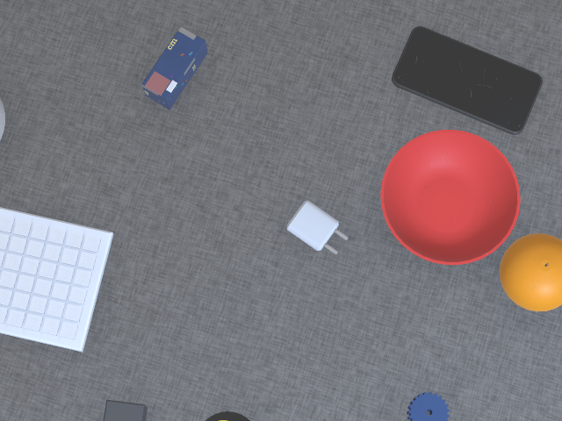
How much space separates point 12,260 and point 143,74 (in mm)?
251

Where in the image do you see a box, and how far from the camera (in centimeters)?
(175, 67), 144.5 centimeters

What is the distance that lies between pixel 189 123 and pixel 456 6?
32.5cm

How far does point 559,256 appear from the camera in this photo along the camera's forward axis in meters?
1.366

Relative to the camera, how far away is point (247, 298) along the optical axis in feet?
4.690

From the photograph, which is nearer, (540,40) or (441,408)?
(441,408)

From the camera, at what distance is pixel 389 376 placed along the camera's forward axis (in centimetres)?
141.0

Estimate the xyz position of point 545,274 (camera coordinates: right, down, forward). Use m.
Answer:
(0.267, 0.064, 1.359)

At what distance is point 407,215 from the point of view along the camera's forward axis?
1.442 m

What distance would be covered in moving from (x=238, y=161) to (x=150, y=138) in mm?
100

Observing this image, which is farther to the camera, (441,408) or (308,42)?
(308,42)

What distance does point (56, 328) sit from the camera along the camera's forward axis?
55.34 inches

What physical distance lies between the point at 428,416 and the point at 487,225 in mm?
213

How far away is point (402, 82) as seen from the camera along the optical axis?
4.839 feet

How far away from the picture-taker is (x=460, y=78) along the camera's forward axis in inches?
58.10

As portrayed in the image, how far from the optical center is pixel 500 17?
59.07 inches

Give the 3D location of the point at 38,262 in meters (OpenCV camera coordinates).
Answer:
(-0.256, 0.055, 1.421)

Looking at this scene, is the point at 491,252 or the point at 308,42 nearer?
the point at 491,252

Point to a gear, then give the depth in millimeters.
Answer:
(428, 405), 1382 millimeters
